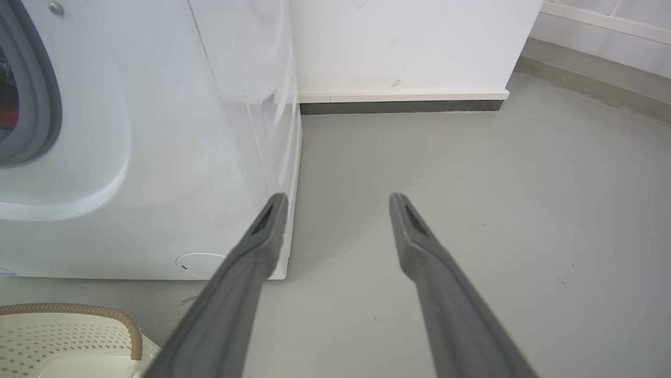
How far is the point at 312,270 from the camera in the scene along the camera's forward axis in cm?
51.9

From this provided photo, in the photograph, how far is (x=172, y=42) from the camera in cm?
17.1

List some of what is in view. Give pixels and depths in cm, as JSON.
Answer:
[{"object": "white wall", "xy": [409, 41], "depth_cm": 71.4}]

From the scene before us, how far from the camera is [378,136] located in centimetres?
80.0

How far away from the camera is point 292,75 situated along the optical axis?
24.93 inches

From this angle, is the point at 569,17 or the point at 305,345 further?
the point at 569,17

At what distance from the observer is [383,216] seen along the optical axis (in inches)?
23.73

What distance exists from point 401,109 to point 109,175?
0.79 meters

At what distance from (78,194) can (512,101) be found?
1.19m

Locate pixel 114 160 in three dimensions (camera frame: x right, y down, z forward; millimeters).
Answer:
(-236, -27, 270)

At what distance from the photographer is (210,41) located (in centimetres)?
18.8

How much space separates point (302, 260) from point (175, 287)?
248mm

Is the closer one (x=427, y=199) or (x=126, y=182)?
(x=126, y=182)

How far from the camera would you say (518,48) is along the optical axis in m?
0.71

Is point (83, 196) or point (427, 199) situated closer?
point (83, 196)

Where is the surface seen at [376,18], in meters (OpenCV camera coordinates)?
(0.114, -0.446, 0.678)

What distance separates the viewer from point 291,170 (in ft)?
1.89

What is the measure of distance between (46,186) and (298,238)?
40.1cm
